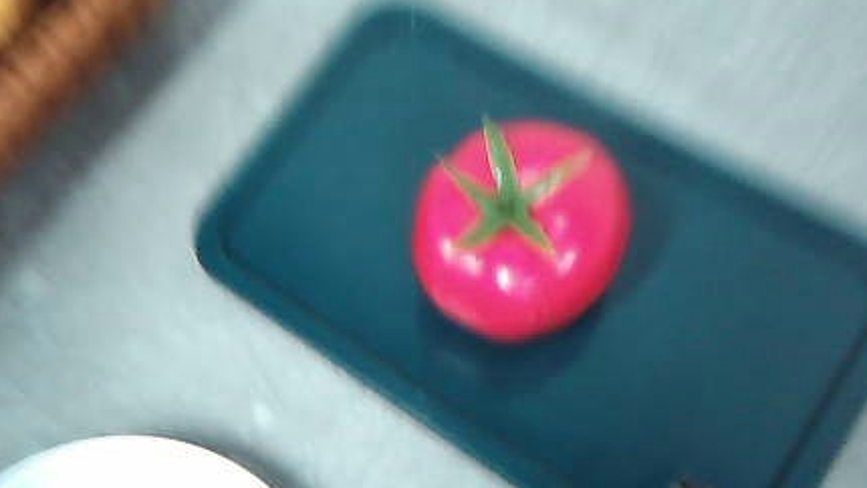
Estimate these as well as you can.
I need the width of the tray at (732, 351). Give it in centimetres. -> Best guess: 16.0 centimetres.
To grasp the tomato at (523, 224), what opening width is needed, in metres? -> Roughly 0.082 metres.
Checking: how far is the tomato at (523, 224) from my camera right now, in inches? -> Maybe 12.4 inches.
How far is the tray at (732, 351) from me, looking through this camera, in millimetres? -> Somewhere near 356 millimetres.
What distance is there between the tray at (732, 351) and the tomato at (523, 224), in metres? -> About 0.110 metres apart.
